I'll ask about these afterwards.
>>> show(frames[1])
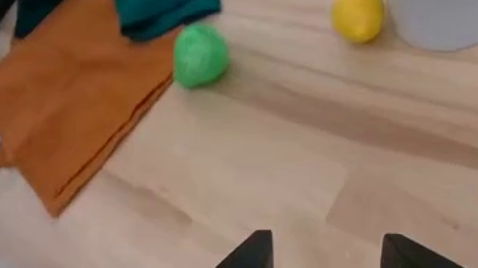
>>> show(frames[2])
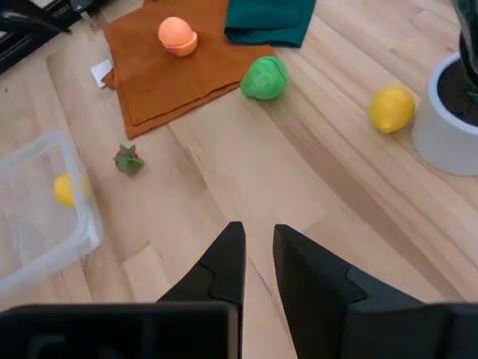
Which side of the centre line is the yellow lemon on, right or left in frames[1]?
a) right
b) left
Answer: a
